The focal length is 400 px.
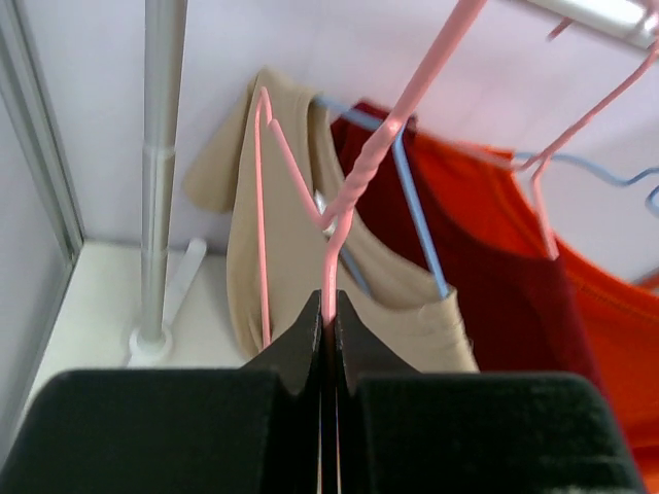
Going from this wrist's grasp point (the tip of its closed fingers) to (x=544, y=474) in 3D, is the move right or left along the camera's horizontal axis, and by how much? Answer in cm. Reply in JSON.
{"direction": "right", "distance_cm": 1.8}

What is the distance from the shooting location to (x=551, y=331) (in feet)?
0.85

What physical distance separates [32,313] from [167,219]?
0.34m

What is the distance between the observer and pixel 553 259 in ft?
0.85

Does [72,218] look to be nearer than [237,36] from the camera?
No

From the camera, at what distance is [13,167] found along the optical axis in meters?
0.44

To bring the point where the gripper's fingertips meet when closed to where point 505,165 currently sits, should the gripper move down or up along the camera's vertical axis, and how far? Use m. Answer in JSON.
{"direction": "up", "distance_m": 0.091}

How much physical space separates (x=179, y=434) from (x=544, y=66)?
1.806ft

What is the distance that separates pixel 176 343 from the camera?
0.58 metres

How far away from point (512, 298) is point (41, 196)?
0.55 metres

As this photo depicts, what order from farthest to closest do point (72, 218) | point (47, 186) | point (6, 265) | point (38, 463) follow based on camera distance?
point (72, 218)
point (47, 186)
point (6, 265)
point (38, 463)

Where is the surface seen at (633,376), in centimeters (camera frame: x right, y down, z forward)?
(26.6, 11.2, 35.2)

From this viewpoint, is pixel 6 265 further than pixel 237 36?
Yes

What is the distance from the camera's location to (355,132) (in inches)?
15.74

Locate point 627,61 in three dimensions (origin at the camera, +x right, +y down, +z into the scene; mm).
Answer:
(344, -221, 466)

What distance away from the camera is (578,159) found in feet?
1.92

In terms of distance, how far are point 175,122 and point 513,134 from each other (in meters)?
0.45

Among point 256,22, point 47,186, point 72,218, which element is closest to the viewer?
point 256,22

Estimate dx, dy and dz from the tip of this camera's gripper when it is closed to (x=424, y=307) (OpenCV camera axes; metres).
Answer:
(0.060, 0.019, 0.106)

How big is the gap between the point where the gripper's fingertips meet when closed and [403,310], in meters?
0.14

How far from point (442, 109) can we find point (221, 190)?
30.3cm

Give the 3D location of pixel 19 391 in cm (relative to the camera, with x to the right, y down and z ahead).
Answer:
(-38.8, 17.5, 49.2)

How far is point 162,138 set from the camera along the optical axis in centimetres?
26.2

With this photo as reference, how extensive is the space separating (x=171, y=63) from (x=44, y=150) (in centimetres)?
34.7

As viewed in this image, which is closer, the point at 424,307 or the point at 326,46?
the point at 424,307

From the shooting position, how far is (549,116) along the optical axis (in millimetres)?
521

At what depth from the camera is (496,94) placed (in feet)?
1.59
